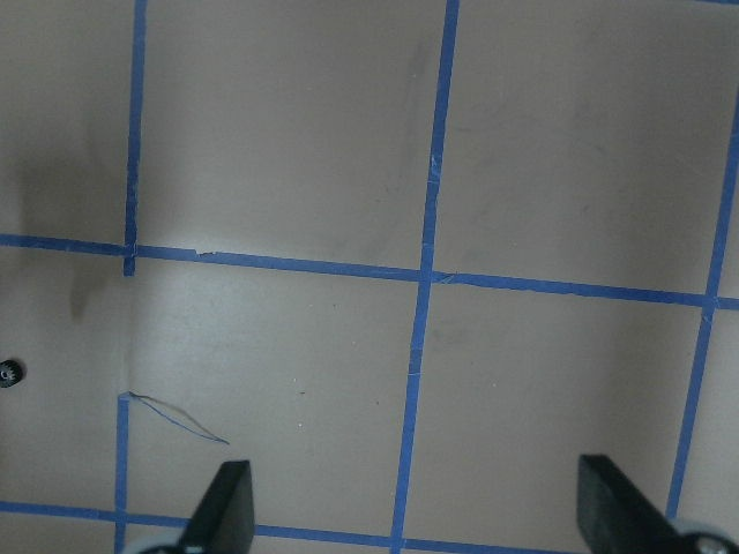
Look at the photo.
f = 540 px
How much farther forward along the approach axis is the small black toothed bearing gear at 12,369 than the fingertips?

0.285 meters

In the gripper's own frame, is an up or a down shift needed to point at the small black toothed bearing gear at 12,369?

down

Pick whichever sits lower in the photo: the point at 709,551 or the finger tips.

the point at 709,551

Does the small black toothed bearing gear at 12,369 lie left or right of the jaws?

left

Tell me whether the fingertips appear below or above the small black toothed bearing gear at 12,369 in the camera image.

below

